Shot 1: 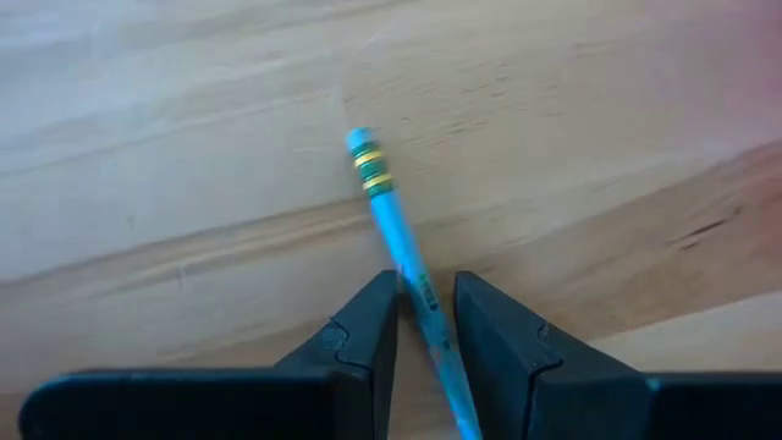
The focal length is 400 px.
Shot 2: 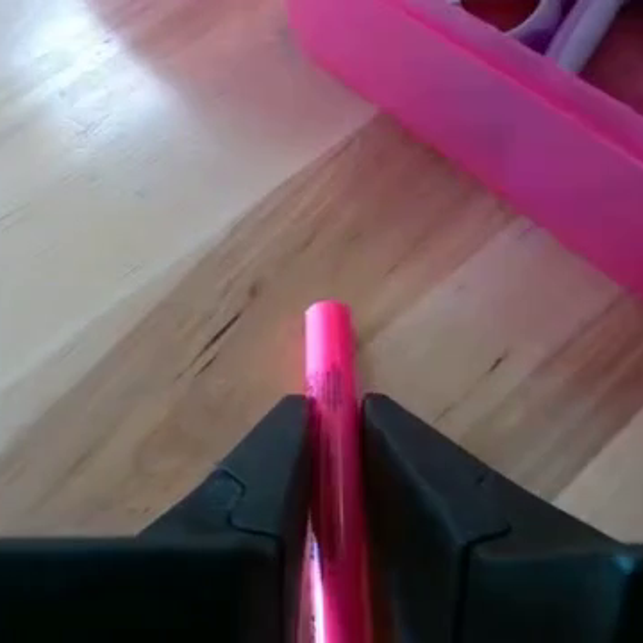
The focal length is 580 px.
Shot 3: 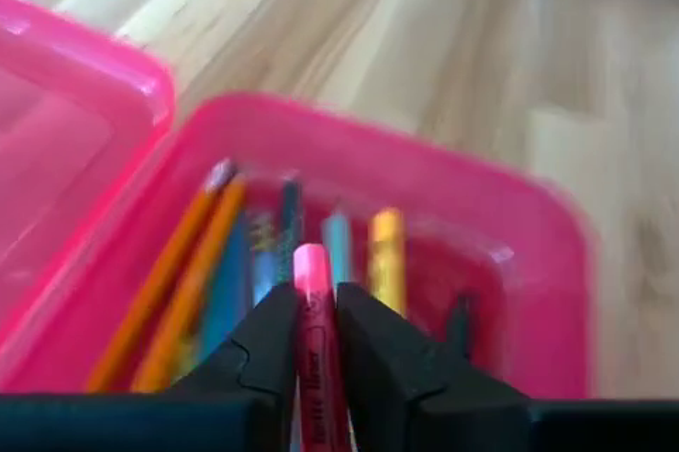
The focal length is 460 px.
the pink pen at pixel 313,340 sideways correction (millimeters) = left: 4
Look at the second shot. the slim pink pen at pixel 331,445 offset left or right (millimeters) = left: 4
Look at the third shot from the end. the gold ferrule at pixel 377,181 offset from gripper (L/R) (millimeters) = left: 15
